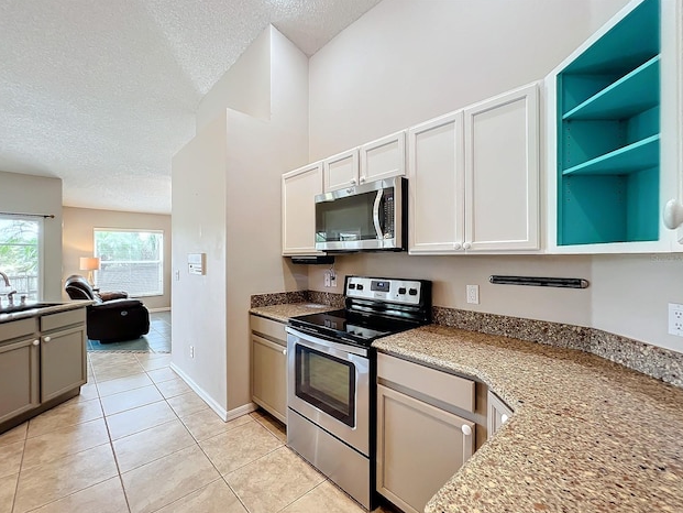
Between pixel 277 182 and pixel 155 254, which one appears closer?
pixel 277 182

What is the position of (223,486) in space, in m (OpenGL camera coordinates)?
(-0.68, -1.33, -1.77)

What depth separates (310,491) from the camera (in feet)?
5.69

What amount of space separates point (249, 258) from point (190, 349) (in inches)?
51.3

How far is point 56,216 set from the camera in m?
5.45

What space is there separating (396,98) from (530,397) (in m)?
2.14

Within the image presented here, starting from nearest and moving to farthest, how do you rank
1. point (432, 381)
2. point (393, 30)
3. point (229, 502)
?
point (432, 381)
point (229, 502)
point (393, 30)

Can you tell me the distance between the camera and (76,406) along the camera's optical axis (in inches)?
108

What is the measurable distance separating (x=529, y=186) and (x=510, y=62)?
32.9 inches

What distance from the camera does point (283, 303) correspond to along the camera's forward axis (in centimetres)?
283

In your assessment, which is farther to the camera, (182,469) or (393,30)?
(393,30)

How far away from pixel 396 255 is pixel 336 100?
1.60m

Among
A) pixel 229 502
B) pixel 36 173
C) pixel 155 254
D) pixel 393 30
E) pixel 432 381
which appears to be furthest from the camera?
pixel 155 254

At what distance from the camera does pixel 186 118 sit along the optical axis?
3948 millimetres

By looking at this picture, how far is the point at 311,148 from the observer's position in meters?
3.07

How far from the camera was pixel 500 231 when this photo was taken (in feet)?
4.95

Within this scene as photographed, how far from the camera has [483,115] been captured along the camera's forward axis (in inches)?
61.0

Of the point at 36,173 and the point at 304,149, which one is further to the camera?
the point at 36,173

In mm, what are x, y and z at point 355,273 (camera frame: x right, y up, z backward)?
(122, -147, -2607)

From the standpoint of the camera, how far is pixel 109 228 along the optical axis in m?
7.70

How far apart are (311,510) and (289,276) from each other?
1771mm

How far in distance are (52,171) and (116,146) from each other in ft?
5.80

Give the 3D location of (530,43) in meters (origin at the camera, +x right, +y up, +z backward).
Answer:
(1.01, 1.13, -1.64)
